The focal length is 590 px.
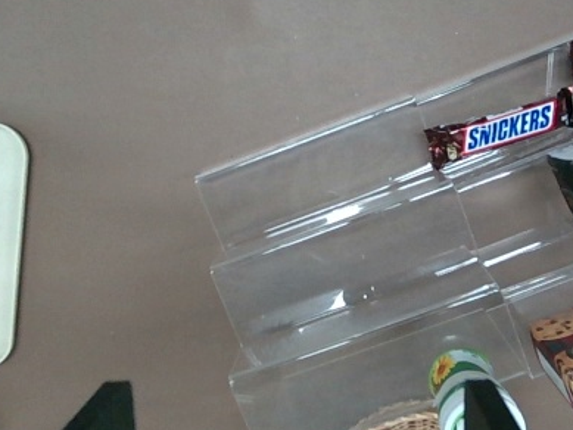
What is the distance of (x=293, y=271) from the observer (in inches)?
22.37

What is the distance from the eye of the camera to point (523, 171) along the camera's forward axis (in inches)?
22.09

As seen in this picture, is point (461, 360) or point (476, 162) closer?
point (461, 360)

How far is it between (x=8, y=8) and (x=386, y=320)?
47.1 cm

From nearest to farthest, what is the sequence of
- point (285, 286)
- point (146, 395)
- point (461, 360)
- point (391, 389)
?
point (461, 360), point (391, 389), point (285, 286), point (146, 395)

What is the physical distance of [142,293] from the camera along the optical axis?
2.044 ft

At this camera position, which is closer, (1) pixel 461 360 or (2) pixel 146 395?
(1) pixel 461 360

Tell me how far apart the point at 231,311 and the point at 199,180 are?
134 millimetres

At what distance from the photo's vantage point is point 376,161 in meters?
0.572

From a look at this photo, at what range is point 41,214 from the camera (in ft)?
2.029

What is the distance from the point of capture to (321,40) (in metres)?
0.562

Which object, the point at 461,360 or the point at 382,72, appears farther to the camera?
the point at 382,72

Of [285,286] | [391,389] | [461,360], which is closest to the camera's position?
[461,360]

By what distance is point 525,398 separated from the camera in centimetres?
59.9

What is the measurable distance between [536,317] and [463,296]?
0.407 feet

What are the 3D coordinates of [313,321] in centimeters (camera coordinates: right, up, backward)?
(2.7, -10.6, -58.9)

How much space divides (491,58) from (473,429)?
0.493 meters

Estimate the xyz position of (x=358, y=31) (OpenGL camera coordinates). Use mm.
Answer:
(70, 179, -557)

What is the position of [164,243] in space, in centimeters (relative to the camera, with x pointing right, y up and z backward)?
(-12.4, -2.9, -61.3)

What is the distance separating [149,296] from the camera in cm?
62.3

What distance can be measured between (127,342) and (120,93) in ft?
0.838

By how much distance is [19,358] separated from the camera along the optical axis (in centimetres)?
64.6

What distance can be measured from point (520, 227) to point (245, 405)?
0.314 meters
